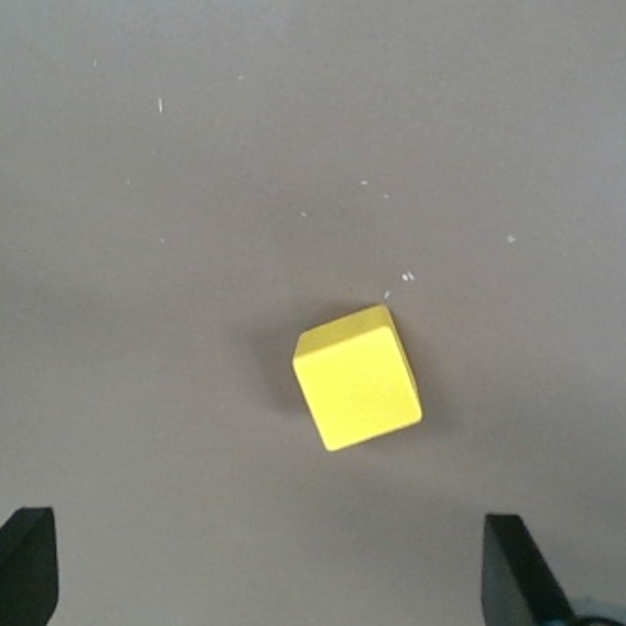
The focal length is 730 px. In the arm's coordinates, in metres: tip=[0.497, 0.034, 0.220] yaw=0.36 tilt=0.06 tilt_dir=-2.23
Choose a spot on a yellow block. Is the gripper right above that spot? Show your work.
Yellow block: at (350, 361)
Spot straight below the gripper: (319, 322)
Offset right in the image ≈ 0.015 m
Offset up in the image ≈ -0.010 m
Image right, in the arm's axes = (cos(yaw), sin(yaw)) = (cos(0.36), sin(0.36)) = (0.936, 0.352)
Image up, in the arm's axes = (-sin(yaw), cos(yaw)) = (-0.352, 0.936)
Move = offset right × image right + offset up × image up = 0.015 × (0.936, 0.352) + (-0.010) × (-0.352, 0.936) = (0.018, -0.004) m
New position = tip + move = (0.497, 0.034) + (0.018, -0.004) = (0.515, 0.030) m
Distance to move = √(0.018² + (-0.004)²) = 0.018 m
Lined up (within 0.02 m)? 0.018 < 0.02, so yes
